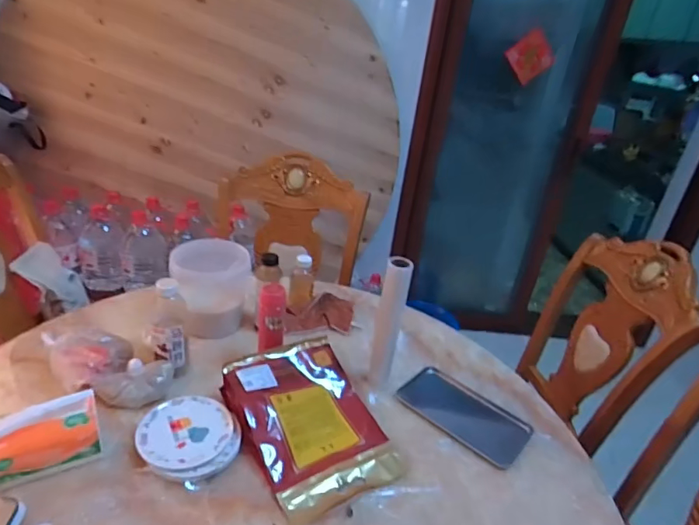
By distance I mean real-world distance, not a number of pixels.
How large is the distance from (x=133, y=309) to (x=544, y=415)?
100.0 cm

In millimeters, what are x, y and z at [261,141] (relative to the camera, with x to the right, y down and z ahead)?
(-376, -515, 2008)

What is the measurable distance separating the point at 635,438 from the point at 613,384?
0.473 ft

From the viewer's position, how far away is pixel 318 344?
3.325 feet

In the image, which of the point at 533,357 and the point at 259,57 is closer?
the point at 533,357

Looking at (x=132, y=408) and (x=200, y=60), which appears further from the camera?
(x=200, y=60)

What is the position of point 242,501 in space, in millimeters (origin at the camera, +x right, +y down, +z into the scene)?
(-170, 380, 750)

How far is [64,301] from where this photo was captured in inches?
56.57

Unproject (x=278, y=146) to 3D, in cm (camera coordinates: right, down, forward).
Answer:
(-30.5, -49.8, 202.0)

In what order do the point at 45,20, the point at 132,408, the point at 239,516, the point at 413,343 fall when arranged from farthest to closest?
the point at 45,20, the point at 413,343, the point at 132,408, the point at 239,516

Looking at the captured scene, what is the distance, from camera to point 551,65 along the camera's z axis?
6.543 ft

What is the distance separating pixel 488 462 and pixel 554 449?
148 millimetres

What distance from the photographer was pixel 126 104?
191.8 cm

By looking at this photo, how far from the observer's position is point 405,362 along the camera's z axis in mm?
1141

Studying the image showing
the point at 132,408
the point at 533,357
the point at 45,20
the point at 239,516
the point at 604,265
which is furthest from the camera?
the point at 45,20

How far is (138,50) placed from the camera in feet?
5.955

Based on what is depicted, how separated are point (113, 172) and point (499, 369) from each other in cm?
176.8

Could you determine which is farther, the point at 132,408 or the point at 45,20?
the point at 45,20

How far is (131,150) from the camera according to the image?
2015 mm

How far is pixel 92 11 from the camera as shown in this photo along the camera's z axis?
1.731m

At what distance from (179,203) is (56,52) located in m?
0.711

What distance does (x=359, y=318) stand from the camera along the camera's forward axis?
4.083 ft

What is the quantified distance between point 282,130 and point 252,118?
129mm
